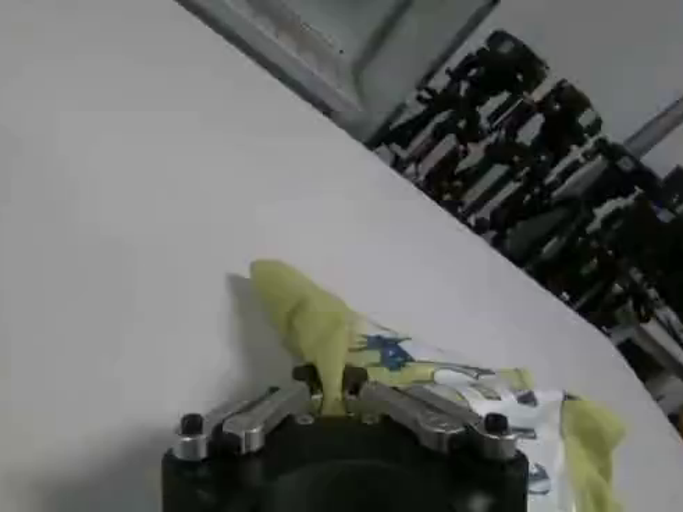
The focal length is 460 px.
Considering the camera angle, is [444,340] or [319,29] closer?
[444,340]

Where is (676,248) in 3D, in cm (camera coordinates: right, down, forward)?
(100.4, -2.2, 146.6)

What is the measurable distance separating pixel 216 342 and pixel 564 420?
219mm

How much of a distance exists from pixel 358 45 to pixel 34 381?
132.2 cm

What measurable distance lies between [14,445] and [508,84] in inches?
46.73

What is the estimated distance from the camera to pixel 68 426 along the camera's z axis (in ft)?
0.452

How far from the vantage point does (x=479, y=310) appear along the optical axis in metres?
0.484

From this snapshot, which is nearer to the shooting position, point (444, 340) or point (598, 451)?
point (598, 451)

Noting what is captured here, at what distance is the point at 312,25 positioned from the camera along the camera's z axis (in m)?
1.260

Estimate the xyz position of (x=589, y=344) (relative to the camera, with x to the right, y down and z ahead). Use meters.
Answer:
(0.370, 0.133, 0.721)

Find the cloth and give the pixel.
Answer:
(335, 341)

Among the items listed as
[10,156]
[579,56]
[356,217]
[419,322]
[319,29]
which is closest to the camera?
[10,156]

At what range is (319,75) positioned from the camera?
97.0 cm

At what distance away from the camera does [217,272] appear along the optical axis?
239 mm

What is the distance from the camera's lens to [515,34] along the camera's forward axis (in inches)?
60.23

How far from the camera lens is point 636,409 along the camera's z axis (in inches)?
25.54

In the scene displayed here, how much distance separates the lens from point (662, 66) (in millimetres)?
1666

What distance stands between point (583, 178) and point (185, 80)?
1501 mm
